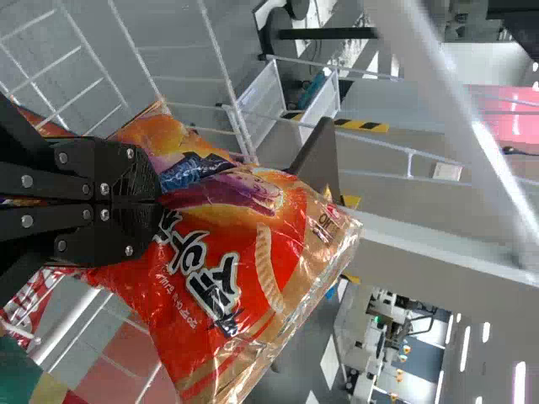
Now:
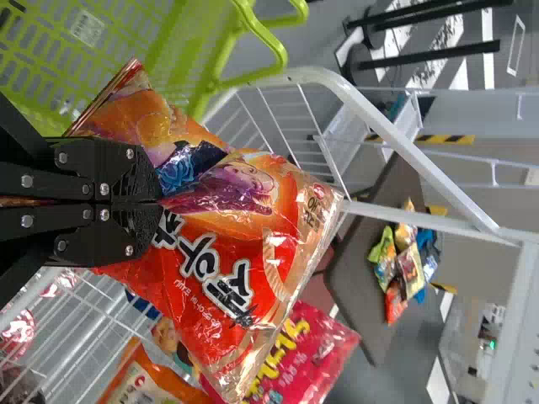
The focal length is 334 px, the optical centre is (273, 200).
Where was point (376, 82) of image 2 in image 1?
[295, 54]
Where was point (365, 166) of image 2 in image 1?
[278, 146]
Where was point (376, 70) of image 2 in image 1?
[296, 41]
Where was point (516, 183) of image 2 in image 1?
[427, 176]
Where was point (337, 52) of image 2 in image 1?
[256, 12]
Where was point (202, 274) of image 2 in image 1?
moved
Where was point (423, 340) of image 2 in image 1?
[320, 321]
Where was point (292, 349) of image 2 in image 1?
out of view
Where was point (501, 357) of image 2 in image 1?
out of view
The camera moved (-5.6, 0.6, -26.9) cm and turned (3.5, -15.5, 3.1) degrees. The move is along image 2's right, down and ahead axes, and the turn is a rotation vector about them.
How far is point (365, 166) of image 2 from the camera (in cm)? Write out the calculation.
Same point in image 1: (278, 146)
Lens distortion: small
With the camera's turn undone = (278, 146) rotated by (-3.5, 15.5, -3.1) degrees = (368, 162)
Parallax in y = 162 - 166 = -4 px, too small to triangulate
Estimated depth ≈ 236.6 cm
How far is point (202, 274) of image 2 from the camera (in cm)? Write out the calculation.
Same point in image 1: it moved, so can't triangulate
Estimated depth ≈ 18.3 cm
